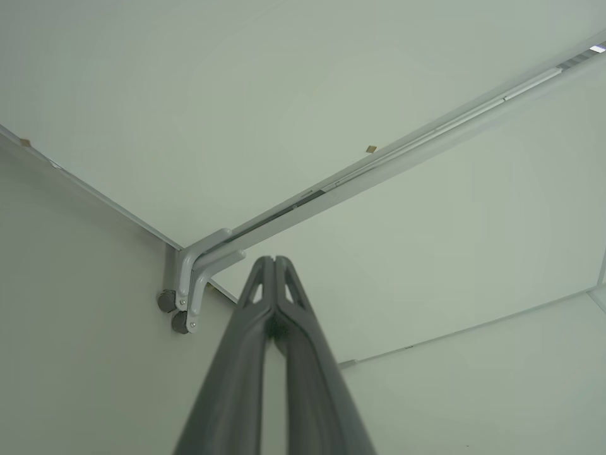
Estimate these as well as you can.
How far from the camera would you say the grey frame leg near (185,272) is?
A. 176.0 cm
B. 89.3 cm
B.
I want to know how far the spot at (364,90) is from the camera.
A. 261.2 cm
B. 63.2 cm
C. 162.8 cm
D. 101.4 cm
B.
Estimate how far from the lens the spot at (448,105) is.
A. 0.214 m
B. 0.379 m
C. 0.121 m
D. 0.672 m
D.
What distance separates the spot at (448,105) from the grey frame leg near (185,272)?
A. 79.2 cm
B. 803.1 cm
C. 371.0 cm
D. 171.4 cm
A.
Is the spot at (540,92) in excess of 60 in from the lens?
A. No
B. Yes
A.
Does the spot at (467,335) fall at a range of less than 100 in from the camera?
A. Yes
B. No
A.
